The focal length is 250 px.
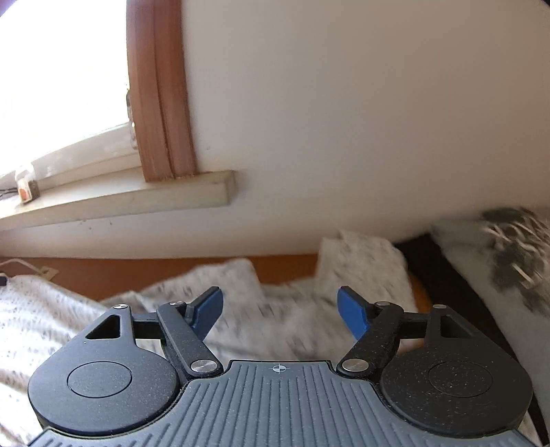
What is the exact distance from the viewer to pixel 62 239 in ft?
1.003

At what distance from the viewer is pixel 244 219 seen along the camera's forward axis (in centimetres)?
28.4

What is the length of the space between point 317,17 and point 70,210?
0.361m

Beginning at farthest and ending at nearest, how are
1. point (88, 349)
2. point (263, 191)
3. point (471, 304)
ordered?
point (263, 191) > point (471, 304) > point (88, 349)

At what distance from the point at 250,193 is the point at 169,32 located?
0.197 m

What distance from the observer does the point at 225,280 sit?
0.219 meters

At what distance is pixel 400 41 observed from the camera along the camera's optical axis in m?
0.195

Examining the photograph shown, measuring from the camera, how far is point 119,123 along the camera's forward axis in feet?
1.008

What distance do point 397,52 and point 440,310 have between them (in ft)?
0.843

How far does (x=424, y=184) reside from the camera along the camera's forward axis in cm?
25.8

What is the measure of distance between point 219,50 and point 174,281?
0.234m

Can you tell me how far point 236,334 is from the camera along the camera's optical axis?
0.596ft

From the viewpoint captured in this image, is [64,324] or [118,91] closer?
[64,324]

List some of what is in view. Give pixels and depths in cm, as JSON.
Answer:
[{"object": "patterned garment", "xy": [241, 309], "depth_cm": 18.9}]

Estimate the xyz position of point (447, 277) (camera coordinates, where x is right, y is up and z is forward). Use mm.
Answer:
(177, -46, 228)

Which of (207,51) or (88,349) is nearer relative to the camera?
(88,349)

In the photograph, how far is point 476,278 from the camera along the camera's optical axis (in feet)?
0.659

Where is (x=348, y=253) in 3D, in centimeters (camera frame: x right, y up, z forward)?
(7.4, -2.1, 26.7)
